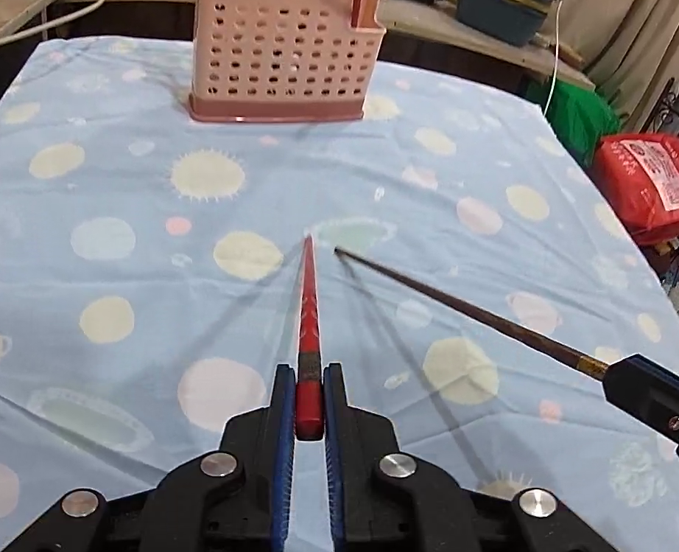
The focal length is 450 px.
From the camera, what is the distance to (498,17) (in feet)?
2.562

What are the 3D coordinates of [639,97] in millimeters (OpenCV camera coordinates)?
(987, -560, 1152)

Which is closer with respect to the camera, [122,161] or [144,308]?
[144,308]

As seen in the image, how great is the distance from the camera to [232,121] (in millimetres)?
419

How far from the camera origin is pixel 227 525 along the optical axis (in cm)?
6.9

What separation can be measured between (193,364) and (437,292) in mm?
177

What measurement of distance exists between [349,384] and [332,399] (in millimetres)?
164

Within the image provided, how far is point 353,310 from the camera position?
30.1cm

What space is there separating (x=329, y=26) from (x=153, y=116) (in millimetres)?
192

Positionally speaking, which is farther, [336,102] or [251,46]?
[336,102]

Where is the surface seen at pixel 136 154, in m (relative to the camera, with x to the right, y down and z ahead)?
(-0.176, -0.105, 0.357)

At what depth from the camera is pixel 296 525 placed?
0.202 meters

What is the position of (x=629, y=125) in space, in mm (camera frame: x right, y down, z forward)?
(973, -482, 1222)

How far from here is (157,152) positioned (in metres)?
0.365

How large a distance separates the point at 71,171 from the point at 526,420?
0.397 meters

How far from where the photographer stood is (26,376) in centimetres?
21.0

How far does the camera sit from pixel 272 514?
0.235ft

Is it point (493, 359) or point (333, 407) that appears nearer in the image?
point (333, 407)

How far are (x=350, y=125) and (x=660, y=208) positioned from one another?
901mm

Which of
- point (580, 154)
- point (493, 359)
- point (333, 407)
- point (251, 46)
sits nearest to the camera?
point (333, 407)

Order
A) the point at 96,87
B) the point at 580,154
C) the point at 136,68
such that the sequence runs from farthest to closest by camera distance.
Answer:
1. the point at 580,154
2. the point at 136,68
3. the point at 96,87

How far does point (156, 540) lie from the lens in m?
0.058

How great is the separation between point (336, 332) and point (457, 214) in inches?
7.13
